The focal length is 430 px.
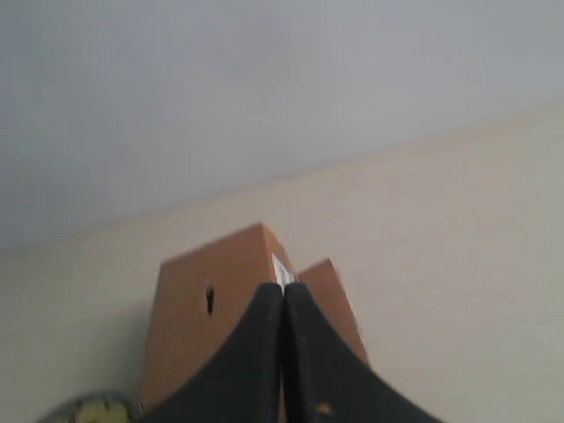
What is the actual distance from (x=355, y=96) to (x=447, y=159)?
169mm

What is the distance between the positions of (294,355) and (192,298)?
0.378 meters

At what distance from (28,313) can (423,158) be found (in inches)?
28.35

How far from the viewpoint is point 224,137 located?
0.762 meters

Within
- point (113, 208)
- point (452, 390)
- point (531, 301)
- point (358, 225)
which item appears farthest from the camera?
point (113, 208)

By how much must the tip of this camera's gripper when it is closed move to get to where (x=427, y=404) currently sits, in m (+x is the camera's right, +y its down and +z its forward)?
(0.128, 0.150, 0.260)

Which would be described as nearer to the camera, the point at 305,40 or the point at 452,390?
the point at 452,390

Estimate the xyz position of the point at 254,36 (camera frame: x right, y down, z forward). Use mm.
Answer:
(-39, -233, 644)

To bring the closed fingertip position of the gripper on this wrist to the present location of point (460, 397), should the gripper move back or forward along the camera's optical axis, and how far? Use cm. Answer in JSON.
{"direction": "forward", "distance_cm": 25.3}

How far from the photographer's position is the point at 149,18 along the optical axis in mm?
643

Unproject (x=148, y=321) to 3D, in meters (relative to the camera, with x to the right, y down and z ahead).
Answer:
(-0.187, 0.180, 0.618)

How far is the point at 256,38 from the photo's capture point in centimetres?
64.6

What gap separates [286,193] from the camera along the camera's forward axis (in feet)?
2.459

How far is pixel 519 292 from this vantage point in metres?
0.429

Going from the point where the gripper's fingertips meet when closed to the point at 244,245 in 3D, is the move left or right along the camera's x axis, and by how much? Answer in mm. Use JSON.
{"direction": "left", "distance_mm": 40}

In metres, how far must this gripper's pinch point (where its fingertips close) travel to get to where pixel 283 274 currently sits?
0.343

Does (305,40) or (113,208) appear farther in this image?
(113,208)

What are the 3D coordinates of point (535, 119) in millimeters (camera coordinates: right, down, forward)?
(370, -109, 637)

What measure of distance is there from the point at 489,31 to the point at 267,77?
32.2 cm

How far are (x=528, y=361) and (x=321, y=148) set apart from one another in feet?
1.520

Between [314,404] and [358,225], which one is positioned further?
[358,225]

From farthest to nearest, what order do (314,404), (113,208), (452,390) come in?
1. (113,208)
2. (452,390)
3. (314,404)

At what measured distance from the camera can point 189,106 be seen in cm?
72.8

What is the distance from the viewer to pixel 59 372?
0.606 meters

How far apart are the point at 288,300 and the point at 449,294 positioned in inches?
15.89

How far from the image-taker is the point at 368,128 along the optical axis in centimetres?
71.9

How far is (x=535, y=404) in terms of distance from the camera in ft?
1.135
